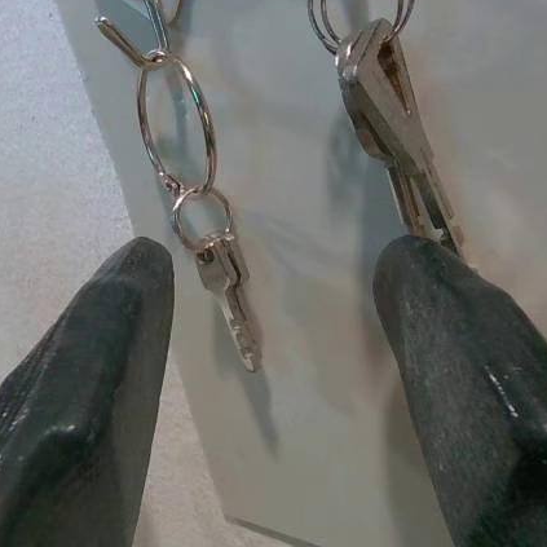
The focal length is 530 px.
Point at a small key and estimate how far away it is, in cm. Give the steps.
Location: (220, 261)
Opposite edges: (211, 236), (255, 370)
Apparent size = √((255 − 211)² + (370 − 236)²) = 141 px
Real size ≈ 4.1 cm
Distance from the camera = focal length × real size / apparent size = 530 × 4.1 / 141 = 15.4 cm
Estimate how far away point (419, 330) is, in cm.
8.7
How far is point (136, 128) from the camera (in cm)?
15.6
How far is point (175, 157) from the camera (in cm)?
14.8
